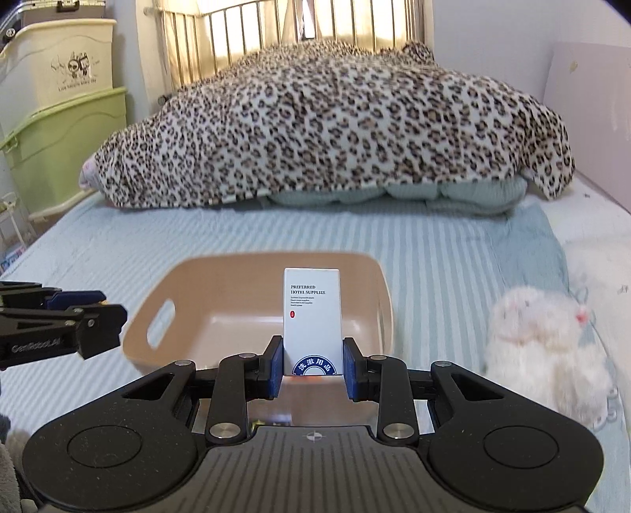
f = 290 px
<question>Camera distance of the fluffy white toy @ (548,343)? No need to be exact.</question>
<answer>24 centimeters</answer>
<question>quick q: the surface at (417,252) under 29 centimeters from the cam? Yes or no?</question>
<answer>no</answer>
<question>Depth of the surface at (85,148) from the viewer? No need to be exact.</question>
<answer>94 centimeters</answer>
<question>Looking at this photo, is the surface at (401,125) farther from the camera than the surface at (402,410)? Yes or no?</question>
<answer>yes</answer>
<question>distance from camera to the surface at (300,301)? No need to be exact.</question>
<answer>13 centimeters</answer>
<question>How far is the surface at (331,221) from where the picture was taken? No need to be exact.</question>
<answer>67 centimeters</answer>
